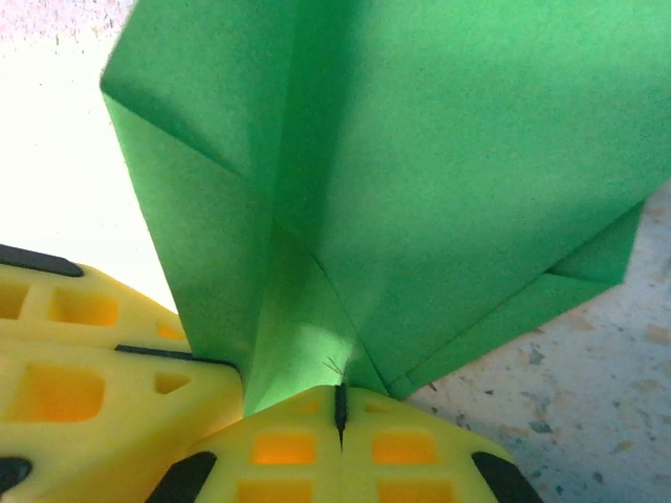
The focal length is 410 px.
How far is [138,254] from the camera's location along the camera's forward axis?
0.166 m

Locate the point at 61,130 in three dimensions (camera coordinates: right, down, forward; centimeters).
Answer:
(-14.9, -6.8, 22.0)

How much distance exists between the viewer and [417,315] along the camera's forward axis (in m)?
0.076

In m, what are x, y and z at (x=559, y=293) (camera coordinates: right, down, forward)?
(0.034, 0.006, 0.062)

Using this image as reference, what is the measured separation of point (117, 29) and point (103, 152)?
0.170 feet

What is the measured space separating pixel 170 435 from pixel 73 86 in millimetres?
206

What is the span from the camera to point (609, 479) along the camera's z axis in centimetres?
6.1

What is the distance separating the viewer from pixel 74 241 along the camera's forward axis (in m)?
0.222

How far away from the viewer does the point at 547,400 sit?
0.066 m

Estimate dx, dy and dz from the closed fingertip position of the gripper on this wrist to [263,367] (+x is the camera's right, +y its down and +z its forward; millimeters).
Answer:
(-19, -7, 7)

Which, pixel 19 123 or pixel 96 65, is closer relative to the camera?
pixel 96 65

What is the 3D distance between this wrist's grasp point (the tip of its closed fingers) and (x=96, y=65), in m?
0.179

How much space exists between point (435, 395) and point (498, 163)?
4.5 cm

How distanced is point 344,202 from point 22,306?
0.186ft

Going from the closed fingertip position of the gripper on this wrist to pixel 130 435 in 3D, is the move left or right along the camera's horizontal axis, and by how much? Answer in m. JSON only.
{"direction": "left", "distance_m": 0.029}

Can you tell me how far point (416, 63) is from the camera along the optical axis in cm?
6.6

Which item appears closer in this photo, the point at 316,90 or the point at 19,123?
the point at 316,90

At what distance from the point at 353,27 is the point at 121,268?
0.509 feet

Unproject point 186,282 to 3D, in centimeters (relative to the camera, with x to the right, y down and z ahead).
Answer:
(-2.5, 0.4, 6.7)

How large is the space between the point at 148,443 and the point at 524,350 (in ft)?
0.193

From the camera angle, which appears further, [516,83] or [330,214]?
[330,214]

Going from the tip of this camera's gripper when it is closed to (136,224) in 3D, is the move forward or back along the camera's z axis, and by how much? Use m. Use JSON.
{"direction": "forward", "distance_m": 0.072}

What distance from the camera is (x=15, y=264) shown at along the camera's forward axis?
0.235 ft

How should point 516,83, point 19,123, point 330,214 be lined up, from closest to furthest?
point 516,83, point 330,214, point 19,123

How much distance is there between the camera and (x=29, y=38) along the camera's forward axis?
0.793ft

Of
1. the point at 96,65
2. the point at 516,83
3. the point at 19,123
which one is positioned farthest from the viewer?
the point at 19,123

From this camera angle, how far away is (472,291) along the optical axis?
0.226ft
